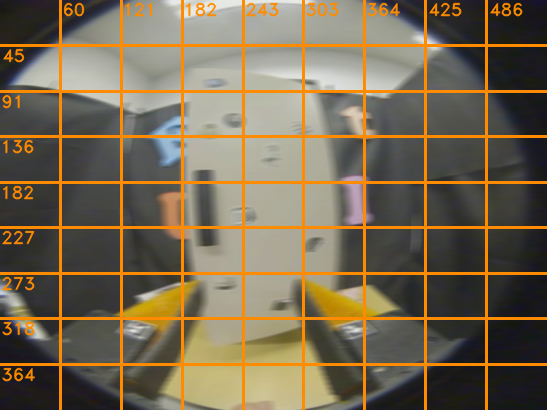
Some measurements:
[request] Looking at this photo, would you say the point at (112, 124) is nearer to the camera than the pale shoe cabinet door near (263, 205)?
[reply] Nope
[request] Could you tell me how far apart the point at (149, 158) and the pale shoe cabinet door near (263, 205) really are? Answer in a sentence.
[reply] As the crow flies, the point at (149, 158) to the pale shoe cabinet door near (263, 205) is 107.0 cm.
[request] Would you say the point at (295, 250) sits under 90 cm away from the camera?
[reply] Yep
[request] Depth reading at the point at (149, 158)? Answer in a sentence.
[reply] The distance from the camera to the point at (149, 158) is 102.6 cm.
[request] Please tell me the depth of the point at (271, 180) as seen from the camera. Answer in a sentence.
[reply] The estimated depth of the point at (271, 180) from the camera is 38.5 cm.
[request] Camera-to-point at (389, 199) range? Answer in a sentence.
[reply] By my estimate, the point at (389, 199) is 101.1 cm from the camera.
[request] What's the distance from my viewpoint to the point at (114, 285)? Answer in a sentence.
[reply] The depth of the point at (114, 285) is 72.9 cm.
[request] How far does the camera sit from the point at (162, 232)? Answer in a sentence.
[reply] In this image, the depth of the point at (162, 232) is roughly 97.1 cm.
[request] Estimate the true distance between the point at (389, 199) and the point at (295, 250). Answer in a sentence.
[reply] Taking depth into account, the point at (389, 199) and the point at (295, 250) are 91.4 cm apart.
